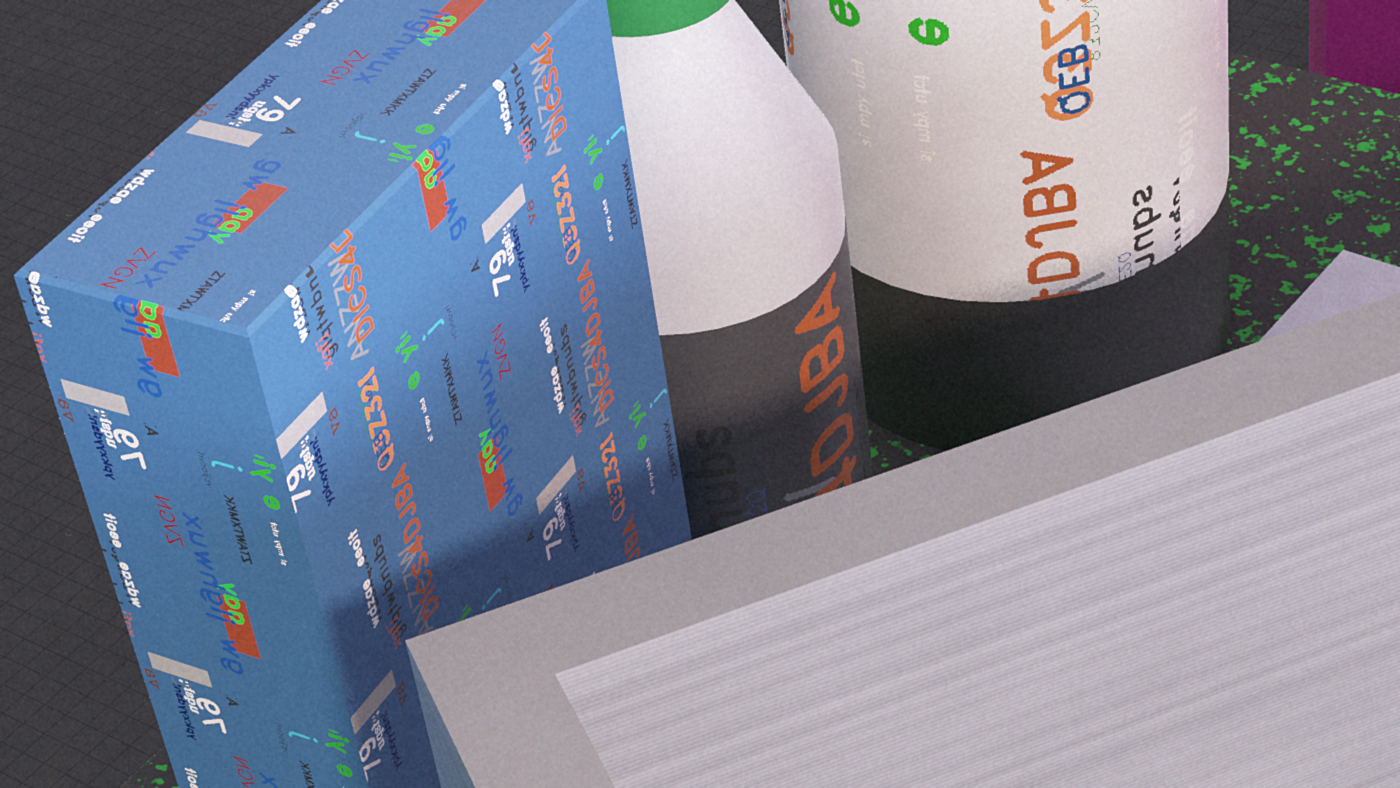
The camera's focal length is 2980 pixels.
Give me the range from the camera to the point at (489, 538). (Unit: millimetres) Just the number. 436
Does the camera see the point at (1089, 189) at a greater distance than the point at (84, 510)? no
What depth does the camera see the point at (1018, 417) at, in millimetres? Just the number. 604
